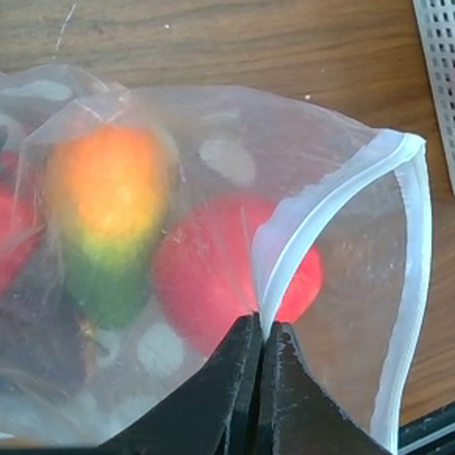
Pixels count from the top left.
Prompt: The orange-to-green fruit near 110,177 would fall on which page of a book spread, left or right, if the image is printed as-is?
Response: Left.

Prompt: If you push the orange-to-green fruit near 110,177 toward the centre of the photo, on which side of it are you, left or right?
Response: Left.

